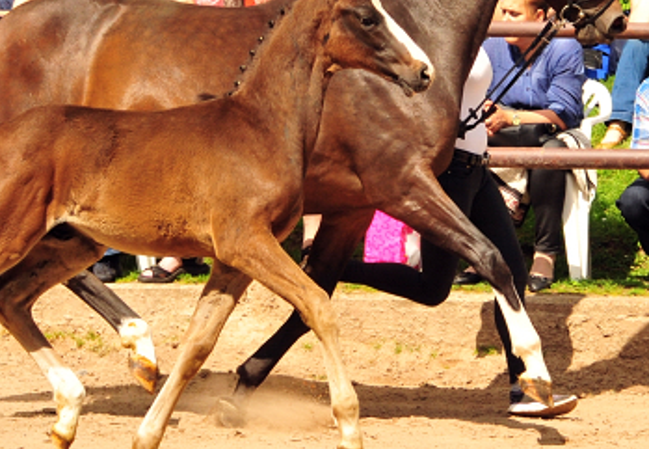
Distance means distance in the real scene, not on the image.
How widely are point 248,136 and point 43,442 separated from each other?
2.18 m

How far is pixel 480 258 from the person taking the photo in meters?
12.7

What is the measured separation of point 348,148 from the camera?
1324 centimetres

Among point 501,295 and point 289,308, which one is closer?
point 501,295

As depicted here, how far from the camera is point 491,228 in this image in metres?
14.2

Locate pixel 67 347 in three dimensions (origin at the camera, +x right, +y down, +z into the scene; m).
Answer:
(-1.30, 0.62, 16.05)

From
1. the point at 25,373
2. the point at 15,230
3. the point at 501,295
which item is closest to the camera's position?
the point at 15,230

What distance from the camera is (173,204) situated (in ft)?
35.9

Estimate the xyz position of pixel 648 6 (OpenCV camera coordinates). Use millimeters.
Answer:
(1815, -1221, 17758)

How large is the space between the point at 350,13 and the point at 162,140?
0.81 meters

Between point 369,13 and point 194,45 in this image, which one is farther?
point 194,45

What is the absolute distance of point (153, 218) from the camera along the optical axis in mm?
10937

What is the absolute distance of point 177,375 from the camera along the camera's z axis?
35.6 ft

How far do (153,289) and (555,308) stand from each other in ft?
6.75

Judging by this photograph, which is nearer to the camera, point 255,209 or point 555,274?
point 255,209

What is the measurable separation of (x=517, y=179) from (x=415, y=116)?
4045mm

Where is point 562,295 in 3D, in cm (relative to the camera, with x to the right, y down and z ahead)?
(118, 35, 1571)

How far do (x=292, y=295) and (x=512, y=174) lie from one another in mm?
6515

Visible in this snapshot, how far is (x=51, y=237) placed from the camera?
11890 millimetres

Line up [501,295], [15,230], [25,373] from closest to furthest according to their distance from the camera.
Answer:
1. [15,230]
2. [501,295]
3. [25,373]

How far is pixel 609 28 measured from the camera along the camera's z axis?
1393 centimetres

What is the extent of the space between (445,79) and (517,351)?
1.23m

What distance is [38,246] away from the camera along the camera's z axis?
12.0 m
